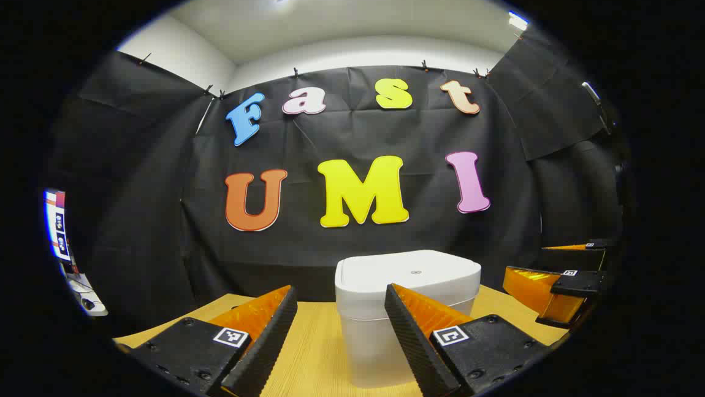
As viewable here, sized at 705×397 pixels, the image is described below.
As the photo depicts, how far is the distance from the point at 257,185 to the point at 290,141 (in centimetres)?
25.6

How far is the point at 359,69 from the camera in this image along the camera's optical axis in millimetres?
853

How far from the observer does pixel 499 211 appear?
2.139 ft

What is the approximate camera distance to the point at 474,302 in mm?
455

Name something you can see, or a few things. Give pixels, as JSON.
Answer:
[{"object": "bin", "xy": [373, 331]}, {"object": "desk", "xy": [316, 356]}]

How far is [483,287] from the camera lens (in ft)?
1.790

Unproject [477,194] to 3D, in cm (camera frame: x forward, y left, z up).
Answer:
(69.5, -52.1, 2.3)

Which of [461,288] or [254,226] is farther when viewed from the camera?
[254,226]

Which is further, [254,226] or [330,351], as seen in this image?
[254,226]

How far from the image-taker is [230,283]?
658 millimetres

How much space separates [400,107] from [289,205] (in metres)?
0.706

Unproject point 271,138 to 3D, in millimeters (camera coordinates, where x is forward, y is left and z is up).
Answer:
(785, 359, 308)

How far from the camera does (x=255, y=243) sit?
0.688 meters

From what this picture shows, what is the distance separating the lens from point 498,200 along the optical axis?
66.2cm

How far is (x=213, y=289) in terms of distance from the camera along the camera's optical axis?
63.2 centimetres

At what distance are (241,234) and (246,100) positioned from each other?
790mm

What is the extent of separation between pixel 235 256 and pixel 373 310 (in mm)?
723

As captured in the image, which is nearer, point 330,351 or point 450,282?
point 450,282
